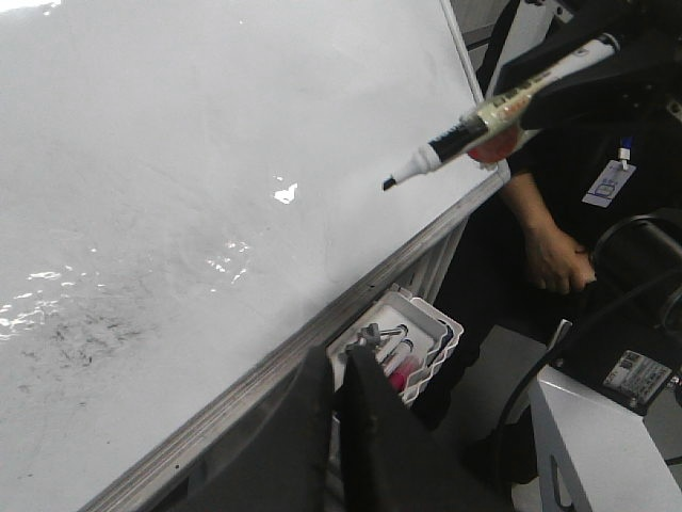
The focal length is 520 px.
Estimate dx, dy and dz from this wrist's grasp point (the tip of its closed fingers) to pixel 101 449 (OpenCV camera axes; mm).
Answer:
(-110, 66, 128)

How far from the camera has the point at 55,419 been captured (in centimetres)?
23.3

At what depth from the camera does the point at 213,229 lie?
1.024 feet

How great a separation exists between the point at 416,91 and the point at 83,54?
13.00 inches

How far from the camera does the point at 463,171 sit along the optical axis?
1.878ft

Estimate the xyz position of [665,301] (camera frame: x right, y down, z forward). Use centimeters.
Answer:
(27.0, 5.6, 44.3)

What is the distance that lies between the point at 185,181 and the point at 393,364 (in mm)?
338

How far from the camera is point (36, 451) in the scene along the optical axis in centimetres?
22.6

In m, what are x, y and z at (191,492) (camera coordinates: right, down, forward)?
(-0.082, 0.141, 0.290)

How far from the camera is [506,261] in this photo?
104.3 centimetres

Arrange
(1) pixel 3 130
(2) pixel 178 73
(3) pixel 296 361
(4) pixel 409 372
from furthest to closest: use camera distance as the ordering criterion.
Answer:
1. (4) pixel 409 372
2. (3) pixel 296 361
3. (2) pixel 178 73
4. (1) pixel 3 130

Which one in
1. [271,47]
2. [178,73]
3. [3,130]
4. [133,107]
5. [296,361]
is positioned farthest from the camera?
[271,47]

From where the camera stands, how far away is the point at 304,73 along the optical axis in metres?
0.396

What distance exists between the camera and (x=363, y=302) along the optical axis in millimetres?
394

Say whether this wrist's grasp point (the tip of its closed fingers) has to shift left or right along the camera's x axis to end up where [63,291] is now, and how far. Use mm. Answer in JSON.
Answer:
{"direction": "left", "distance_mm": 128}

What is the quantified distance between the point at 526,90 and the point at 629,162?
2.187ft

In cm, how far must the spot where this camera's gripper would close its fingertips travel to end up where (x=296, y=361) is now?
22.4

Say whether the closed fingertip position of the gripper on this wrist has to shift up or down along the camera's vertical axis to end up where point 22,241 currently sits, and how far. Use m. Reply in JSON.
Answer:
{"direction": "up", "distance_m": 0.030}

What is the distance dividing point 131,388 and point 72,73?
159 millimetres

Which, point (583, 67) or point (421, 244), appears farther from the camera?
point (421, 244)

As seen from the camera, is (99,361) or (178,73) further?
(178,73)

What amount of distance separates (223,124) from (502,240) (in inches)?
31.21

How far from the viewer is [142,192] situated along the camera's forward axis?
28.2 cm

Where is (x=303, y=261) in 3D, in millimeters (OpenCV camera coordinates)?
(-27, 19, 363)

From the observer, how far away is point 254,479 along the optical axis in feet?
0.216

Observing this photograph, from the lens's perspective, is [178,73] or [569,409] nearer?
[178,73]

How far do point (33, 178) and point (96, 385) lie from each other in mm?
100
